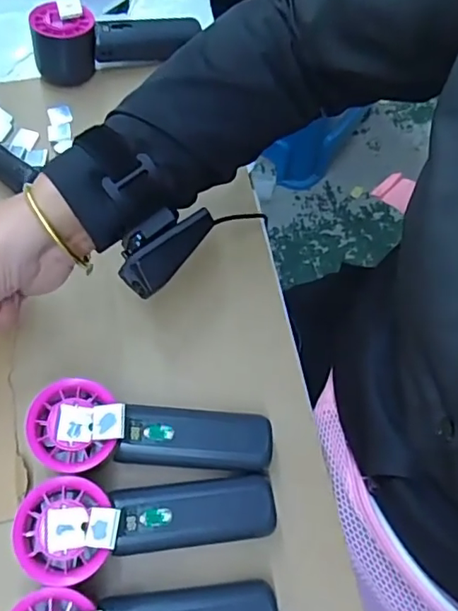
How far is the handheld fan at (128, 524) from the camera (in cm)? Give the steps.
Edges: (12, 530), (276, 527)
Actual size ≈ 16.2 cm
Size in the image = √((276 - 12)² + (530 - 527)²) = 264 px
Focal length ≈ 550 px
Depth = focal length × actual size / size in the image = 550 × 16.2 / 264 = 33.8 cm
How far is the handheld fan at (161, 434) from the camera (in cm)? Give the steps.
Edges: (24, 425), (271, 425)
Actual size ≈ 16.1 cm
Size in the image = 271 - 24 = 247 px
Depth = focal length × actual size / size in the image = 550 × 16.1 / 247 = 35.9 cm
